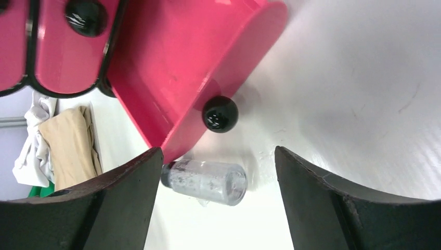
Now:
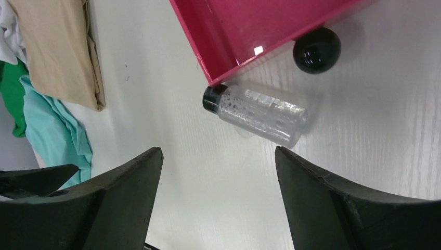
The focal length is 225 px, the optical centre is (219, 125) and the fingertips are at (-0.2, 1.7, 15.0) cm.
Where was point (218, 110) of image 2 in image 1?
[169, 184]
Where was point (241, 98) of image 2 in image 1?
[183, 169]
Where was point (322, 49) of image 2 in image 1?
[219, 112]
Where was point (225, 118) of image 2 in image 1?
[178, 190]
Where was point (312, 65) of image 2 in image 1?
[220, 126]
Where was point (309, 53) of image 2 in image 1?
[211, 118]
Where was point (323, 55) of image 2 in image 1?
[225, 116]
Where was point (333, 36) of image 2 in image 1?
[227, 102]
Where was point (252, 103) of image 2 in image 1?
[191, 170]
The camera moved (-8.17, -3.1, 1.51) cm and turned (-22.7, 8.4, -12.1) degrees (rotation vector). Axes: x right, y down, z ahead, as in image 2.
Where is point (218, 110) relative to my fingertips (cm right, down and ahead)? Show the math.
Match in image 1: (169, 184)
Lens distortion: small
Without the rotation = (169, 184) rotated by (22.7, -8.4, 12.1) degrees = (132, 79)
Parallax in x = 132 - 218 = -86 px
Pixels from centre = 132 - 219 = -87 px
Depth = (focal length * move right - pixels from centre * move ahead) / parallax = (225 * (-8.17) - (-87) * 1.51) / (-86) = (-1838.25 - (-131.37)) / (-86) = -1706.88 / (-86) = 19.8 cm
Right of the camera = (x - centre x) * depth / focal length = (218 - 219) * 19.8 / 225 = -0.1 cm
Down from the camera = (y - centre y) * depth / focal length = (110 - 125) * 19.8 / 225 = -1.3 cm
From the fingertips = (right, down, depth) - fingertips = (-0.1, -1.3, 19.8) - (-0.2, 1.7, 15.0) = (0.1, -3.0, 4.8) cm
Between the fingers? no
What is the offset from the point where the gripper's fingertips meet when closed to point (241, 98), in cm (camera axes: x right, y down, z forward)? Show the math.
Match in image 1: (183, 169)
Lens distortion: small
Without the rotation = (183, 169) rotated by (22.7, -8.4, 12.1) degrees = (148, 66)
Parallax in x = 148 - 241 = -93 px
Pixels from centre = 148 - 219 = -71 px
Depth = (focal length * move right - pixels from centre * move ahead) / parallax = (225 * (-8.17) - (-71) * 1.51) / (-93) = (-1838.25 - (-107.21)) / (-93) = -1731.04 / (-93) = 18.6 cm
Right of the camera = (x - centre x) * depth / focal length = (241 - 219) * 18.6 / 225 = 1.8 cm
Down from the camera = (y - centre y) * depth / focal length = (98 - 125) * 18.6 / 225 = -2.2 cm
From the fingertips = (right, down, depth) - fingertips = (1.8, -2.2, 18.6) - (-0.2, 1.7, 15.0) = (2.0, -3.9, 3.6) cm
Between the fingers? no
